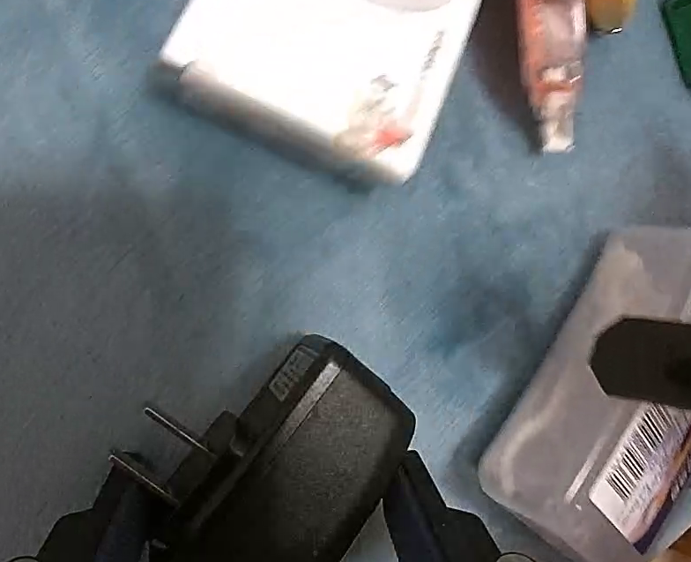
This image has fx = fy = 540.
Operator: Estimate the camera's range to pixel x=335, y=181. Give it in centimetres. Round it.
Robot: 13 centimetres
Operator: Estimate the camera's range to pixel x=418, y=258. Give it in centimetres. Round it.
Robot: 13 centimetres
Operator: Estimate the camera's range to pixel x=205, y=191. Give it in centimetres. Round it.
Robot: 11 centimetres
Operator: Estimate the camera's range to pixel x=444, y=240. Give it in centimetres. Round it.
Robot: 14 centimetres
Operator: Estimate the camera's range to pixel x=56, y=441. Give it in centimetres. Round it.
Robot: 10 centimetres
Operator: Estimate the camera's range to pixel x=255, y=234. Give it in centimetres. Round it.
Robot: 12 centimetres
